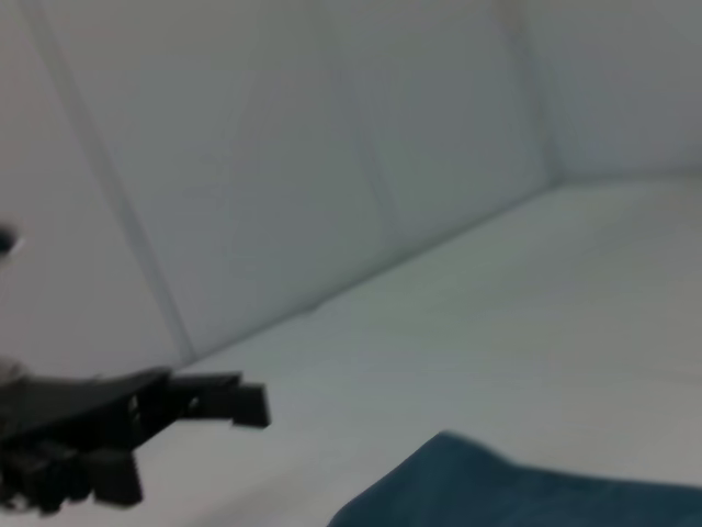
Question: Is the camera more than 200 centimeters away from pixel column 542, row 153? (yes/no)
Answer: No.

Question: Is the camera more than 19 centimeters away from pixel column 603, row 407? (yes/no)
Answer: Yes.

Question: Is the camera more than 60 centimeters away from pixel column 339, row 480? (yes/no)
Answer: No.

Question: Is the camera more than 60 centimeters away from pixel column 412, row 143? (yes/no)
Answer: Yes.

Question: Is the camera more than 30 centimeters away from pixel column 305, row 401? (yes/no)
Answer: Yes.

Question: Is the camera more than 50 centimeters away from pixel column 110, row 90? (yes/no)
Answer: Yes.

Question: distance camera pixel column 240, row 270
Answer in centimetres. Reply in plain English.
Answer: Its depth is about 94.0 centimeters.

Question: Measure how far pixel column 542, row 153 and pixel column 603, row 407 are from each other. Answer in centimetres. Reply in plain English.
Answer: Looks like 85.1 centimeters.

